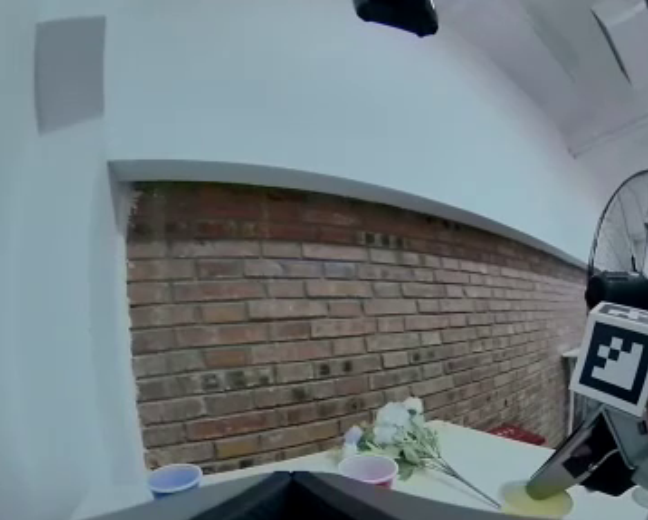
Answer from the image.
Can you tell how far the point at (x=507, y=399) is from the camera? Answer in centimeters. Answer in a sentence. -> The point at (x=507, y=399) sits 113.7 centimeters from the camera.
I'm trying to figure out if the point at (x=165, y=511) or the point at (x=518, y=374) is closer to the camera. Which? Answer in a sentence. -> When the point at (x=165, y=511) and the point at (x=518, y=374) are compared by distance to the camera, the closer is the point at (x=165, y=511).
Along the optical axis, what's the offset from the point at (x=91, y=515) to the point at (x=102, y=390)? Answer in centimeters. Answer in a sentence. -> The point at (x=102, y=390) is more remote from the camera than the point at (x=91, y=515) by 16.2 centimeters.
